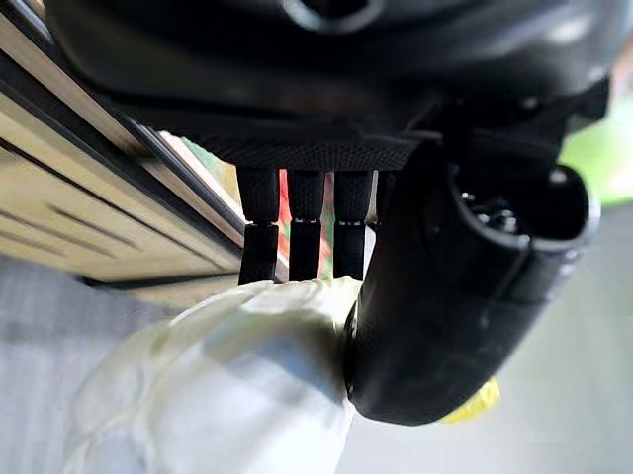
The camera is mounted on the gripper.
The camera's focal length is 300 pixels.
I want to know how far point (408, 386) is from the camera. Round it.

6 centimetres or so.

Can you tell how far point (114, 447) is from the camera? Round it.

Somewhere near 7 centimetres.

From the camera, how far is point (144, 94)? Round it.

5 centimetres or so.

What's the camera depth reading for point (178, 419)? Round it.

I'd say 7 centimetres.

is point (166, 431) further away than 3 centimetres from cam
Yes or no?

yes

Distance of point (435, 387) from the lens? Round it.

Estimated at 6 centimetres.

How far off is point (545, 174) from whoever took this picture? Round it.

The camera is 5 centimetres from point (545, 174).

